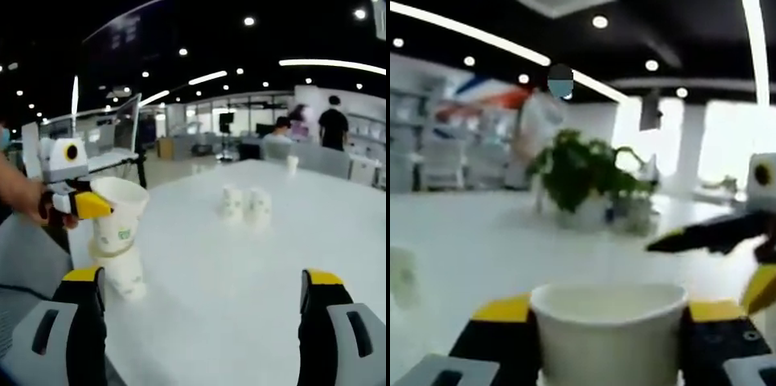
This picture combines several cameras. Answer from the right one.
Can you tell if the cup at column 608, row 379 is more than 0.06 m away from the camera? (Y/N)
Y.
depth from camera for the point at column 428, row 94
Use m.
Approx. 4.38 m.
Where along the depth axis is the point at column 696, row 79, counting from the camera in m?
Approx. 4.19 m.
